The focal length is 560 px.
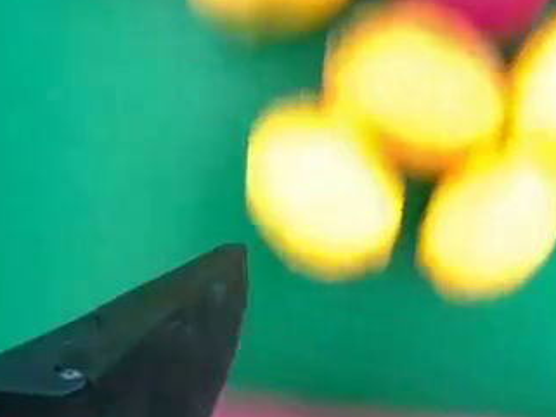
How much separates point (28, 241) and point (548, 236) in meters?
0.217

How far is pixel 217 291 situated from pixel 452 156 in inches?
5.63

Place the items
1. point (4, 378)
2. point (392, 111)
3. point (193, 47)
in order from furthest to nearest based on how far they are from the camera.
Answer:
point (193, 47)
point (392, 111)
point (4, 378)

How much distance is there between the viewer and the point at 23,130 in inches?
9.93

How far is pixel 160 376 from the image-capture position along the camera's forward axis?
82mm

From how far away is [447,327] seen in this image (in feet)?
0.859

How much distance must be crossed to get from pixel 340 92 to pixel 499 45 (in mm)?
69

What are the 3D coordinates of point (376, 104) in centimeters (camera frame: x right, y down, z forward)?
(3.7, -3.9, 20.7)

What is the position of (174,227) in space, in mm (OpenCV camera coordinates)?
(-44, 8, 257)

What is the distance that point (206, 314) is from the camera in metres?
0.097

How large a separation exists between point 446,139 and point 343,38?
0.185 ft

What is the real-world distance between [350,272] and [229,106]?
93mm

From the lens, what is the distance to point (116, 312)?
83 millimetres

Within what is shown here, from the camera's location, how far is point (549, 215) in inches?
8.35

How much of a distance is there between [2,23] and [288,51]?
117mm

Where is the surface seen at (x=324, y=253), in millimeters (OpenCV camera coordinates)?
(19, 17, 216)

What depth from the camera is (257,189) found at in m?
0.220

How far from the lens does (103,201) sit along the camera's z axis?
256mm

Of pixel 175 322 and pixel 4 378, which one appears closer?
pixel 4 378

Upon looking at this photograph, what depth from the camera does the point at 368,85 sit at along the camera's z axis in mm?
206

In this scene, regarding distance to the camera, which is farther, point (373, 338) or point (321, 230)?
point (373, 338)

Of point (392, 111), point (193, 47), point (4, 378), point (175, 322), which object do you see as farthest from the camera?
point (193, 47)

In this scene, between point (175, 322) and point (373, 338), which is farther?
point (373, 338)
